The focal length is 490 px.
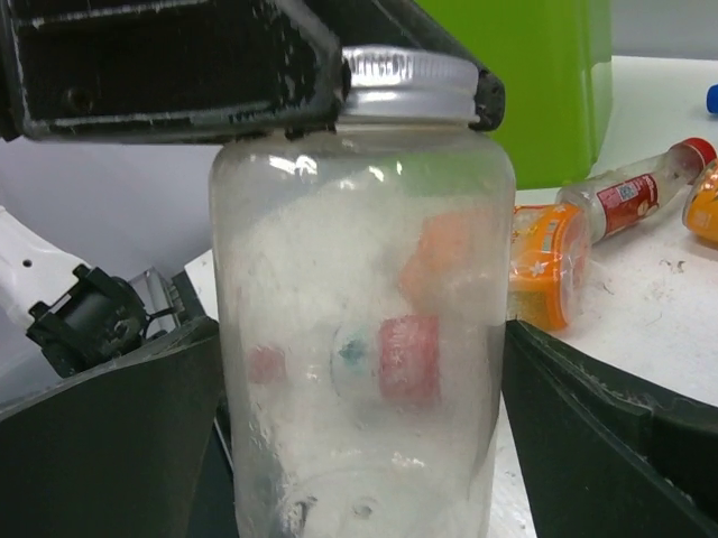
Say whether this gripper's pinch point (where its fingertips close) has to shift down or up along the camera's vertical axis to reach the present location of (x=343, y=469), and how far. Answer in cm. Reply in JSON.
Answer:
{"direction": "down", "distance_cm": 2.5}

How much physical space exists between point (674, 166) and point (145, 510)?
480 millimetres

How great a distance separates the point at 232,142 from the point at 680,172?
0.451 meters

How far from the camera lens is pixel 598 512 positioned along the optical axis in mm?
85

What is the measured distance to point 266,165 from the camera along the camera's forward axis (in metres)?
0.093

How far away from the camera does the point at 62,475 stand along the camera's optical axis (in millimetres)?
71

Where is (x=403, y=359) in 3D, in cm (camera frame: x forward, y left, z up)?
(10.0, -0.9, -1.9)

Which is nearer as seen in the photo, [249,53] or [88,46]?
[249,53]

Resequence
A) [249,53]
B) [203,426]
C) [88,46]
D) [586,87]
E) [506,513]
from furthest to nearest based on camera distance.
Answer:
[586,87]
[506,513]
[203,426]
[88,46]
[249,53]

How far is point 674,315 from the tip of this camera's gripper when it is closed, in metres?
0.313

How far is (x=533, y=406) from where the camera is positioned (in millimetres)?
118

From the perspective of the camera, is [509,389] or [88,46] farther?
[509,389]

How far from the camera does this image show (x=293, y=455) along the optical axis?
0.349ft

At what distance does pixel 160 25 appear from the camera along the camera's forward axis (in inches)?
3.89

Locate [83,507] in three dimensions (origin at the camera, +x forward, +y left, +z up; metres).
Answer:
(0.077, 0.043, -0.038)

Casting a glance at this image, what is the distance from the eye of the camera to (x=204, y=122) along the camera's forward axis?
96mm

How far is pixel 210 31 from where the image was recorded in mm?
92

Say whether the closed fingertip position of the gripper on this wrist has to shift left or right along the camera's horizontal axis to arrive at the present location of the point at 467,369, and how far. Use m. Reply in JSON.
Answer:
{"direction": "right", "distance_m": 0.023}

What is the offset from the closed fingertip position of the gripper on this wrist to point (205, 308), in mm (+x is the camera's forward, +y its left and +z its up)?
(468, 193, -32)

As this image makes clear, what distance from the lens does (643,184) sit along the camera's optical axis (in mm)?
405

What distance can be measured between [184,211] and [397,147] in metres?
0.709

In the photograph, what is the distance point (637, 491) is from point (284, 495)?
0.234 ft

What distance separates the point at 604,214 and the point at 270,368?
0.378m

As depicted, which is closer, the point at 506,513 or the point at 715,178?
the point at 506,513

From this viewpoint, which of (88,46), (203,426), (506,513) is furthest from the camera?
(506,513)

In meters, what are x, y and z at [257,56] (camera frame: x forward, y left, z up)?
(0.087, 0.018, 0.038)

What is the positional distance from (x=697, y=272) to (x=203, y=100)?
1.348ft
